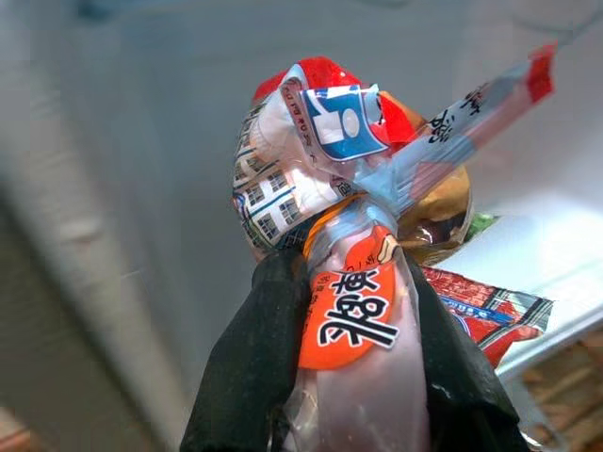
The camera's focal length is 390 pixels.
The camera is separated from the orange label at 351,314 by 6.3 cm.
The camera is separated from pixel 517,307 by 9.0 cm.
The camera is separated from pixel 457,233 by 10.1 cm.
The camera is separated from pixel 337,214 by 8.1 cm.
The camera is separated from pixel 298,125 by 7.7 cm.
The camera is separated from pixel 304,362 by 6.2 cm.
